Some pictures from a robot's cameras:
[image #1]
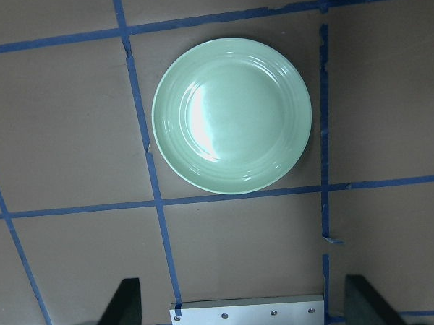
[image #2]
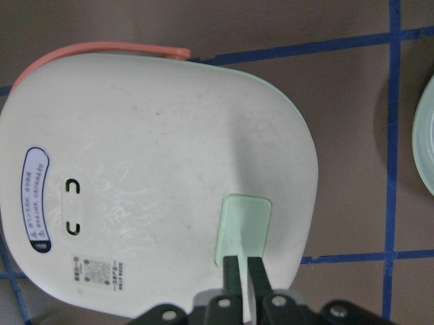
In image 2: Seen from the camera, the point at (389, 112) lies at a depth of 12.4 inches.
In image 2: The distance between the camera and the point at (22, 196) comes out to 6.8 inches.
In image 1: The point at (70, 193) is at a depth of 19.5 inches.
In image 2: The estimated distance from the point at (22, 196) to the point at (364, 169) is 12.1 inches.
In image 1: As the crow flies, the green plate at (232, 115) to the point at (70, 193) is 10.5 inches.
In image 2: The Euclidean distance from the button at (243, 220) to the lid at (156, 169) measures 2.1 inches.
